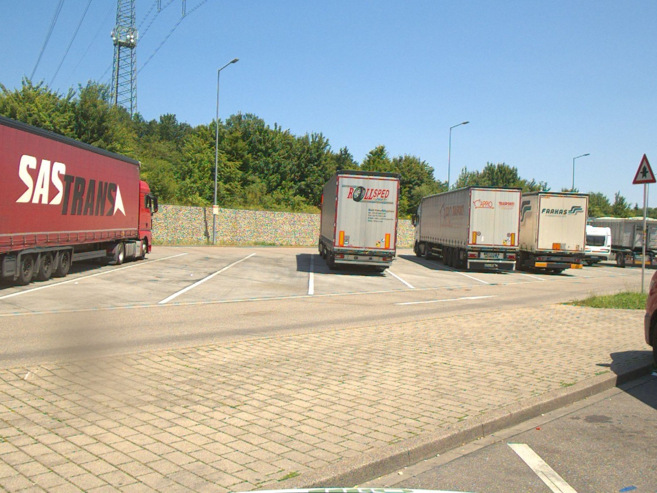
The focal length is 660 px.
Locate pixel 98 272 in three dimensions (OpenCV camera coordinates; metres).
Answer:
(-7.86, 0.84, 22.67)

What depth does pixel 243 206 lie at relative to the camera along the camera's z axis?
53232mm

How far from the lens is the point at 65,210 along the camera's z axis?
1983 cm

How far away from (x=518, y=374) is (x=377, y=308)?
7.70 metres

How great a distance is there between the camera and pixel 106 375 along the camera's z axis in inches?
260

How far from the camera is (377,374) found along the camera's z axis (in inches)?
277

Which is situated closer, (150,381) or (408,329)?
(150,381)

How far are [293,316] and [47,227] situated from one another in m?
9.37

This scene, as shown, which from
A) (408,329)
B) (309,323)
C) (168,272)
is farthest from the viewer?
(168,272)

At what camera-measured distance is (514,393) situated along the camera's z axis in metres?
6.59

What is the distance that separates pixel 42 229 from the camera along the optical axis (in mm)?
18151

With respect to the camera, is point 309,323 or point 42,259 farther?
point 42,259

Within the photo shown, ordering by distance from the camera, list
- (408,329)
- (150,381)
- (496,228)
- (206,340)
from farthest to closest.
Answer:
(496,228) > (408,329) > (206,340) > (150,381)

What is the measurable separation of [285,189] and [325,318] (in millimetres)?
45053

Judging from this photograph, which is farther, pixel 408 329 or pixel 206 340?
pixel 408 329

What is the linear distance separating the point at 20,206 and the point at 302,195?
142 feet

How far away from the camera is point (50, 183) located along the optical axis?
18.6 meters

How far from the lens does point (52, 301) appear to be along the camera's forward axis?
14.8 m

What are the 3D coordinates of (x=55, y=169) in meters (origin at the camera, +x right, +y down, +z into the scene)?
(-7.82, -2.11, 18.93)

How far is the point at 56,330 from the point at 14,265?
7.15 metres

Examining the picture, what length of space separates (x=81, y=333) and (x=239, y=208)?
1665 inches

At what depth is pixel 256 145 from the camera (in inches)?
2222

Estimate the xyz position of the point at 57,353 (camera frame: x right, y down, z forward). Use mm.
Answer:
(-3445, 1298, 8413)
